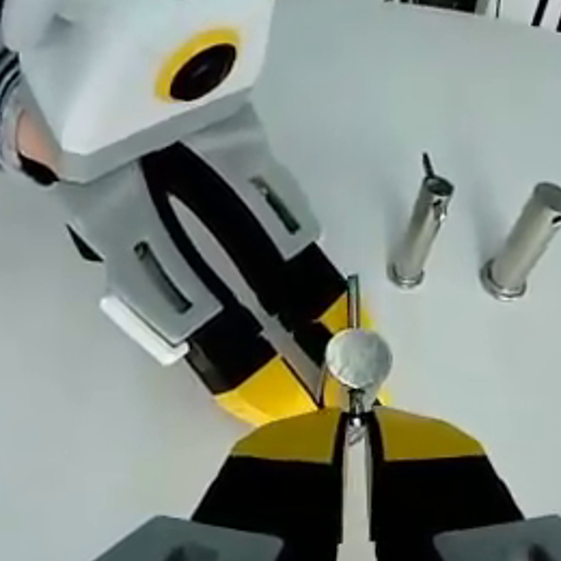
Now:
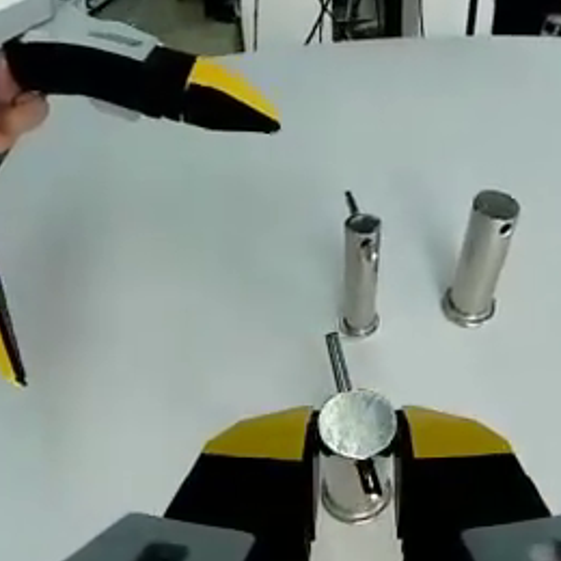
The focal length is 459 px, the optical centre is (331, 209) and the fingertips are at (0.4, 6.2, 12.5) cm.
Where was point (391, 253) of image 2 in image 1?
[450, 216]
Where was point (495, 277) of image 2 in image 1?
[534, 260]
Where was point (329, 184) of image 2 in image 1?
[397, 138]
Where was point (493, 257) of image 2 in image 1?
[537, 243]
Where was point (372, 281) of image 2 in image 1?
[429, 238]
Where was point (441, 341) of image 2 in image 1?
[474, 307]
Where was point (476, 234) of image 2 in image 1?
[529, 219]
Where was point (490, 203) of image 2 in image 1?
[549, 195]
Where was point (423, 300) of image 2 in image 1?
[465, 266]
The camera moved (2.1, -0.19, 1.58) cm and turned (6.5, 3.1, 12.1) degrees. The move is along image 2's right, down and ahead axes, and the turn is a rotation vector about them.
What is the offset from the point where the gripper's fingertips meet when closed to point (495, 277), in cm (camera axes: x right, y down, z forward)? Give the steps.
Same point in image 1: (534, 260)
Lens distortion: too large to triangulate
Depth ≈ 19.1 cm
Right of the camera ≈ 7.2 cm
Down from the camera ≈ 3.0 cm
From the fingertips = (right, down, depth) - fingertips = (7.2, 3.0, 19.1) - (0.4, 6.2, 12.5) = (6.8, -3.2, 6.6) cm
Would closing now pinch that exact spot? no
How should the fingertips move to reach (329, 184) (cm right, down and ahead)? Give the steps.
Same point in image 1: (397, 138)
Lens distortion: small
Without the rotation = (397, 138) rotated by (-6.5, -3.1, -12.1) degrees = (361, 181)
Disparity in x = 361 - 329 = 32 px
Pixels from centre = 361 - 331 = 30 px
Depth = (focal length * move right - pixels from centre * move ahead) / disparity = (459 * 2.1 - 30 * 1.58) / 32 = (963.9 - 47.4) / 32 = 916.5 / 32 = 28.6 cm
Right of the camera = (x - centre x) * depth / focal length = (329 - 331) * 28.6 / 459 = -0.1 cm
Down from the camera = (y - centre y) * depth / focal length = (184 - 209) * 28.6 / 459 = -1.6 cm
From the fingertips = (right, down, depth) - fingertips = (-0.1, -1.6, 28.6) - (0.4, 6.2, 12.5) = (-0.5, -7.8, 16.1) cm
Would closing now pinch that exact spot? no
